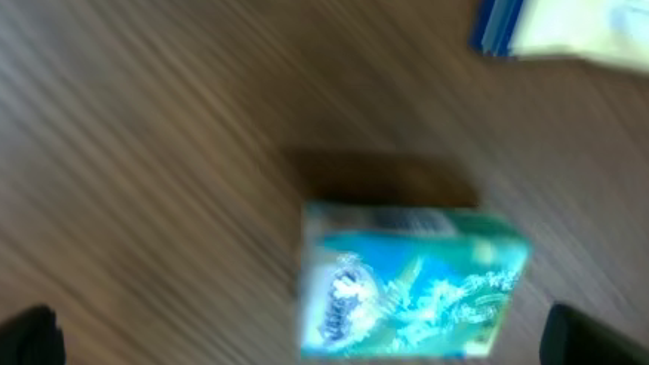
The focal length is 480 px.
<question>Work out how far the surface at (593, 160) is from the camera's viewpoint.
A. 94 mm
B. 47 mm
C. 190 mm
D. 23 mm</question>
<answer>C. 190 mm</answer>
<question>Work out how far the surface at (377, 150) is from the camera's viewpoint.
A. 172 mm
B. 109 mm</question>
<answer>A. 172 mm</answer>
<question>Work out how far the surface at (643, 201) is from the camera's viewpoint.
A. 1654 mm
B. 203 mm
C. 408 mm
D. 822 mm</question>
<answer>B. 203 mm</answer>
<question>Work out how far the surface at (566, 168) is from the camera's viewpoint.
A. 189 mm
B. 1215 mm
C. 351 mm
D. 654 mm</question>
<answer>A. 189 mm</answer>
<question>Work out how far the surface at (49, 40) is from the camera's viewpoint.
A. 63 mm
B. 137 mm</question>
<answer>B. 137 mm</answer>
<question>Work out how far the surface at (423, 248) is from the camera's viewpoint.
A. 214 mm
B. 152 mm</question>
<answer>B. 152 mm</answer>
